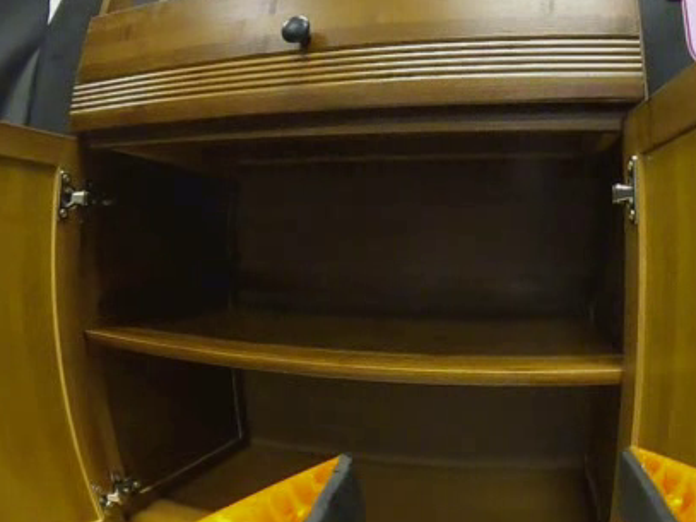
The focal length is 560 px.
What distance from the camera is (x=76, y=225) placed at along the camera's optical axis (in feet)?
1.885

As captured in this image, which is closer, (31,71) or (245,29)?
(245,29)

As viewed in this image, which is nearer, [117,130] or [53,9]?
[117,130]

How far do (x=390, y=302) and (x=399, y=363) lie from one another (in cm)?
35.8

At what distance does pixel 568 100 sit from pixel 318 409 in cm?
73.1

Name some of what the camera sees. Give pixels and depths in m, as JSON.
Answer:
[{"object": "wooden shoe cabinet", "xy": [363, 38], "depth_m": 0.444}]

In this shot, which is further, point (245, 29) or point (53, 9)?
point (53, 9)

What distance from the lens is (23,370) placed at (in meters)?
0.492

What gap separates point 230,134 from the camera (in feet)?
1.655

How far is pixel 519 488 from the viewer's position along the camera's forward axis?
750 millimetres

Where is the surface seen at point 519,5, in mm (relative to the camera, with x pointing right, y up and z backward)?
(137, 246, -403)

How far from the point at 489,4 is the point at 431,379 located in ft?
1.232

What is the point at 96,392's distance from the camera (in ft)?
1.952

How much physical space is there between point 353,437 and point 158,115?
0.672 m

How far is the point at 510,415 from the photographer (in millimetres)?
832

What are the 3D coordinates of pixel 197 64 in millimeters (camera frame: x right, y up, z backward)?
(-157, 210, -497)

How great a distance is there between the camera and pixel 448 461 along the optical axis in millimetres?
867

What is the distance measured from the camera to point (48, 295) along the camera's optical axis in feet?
1.755
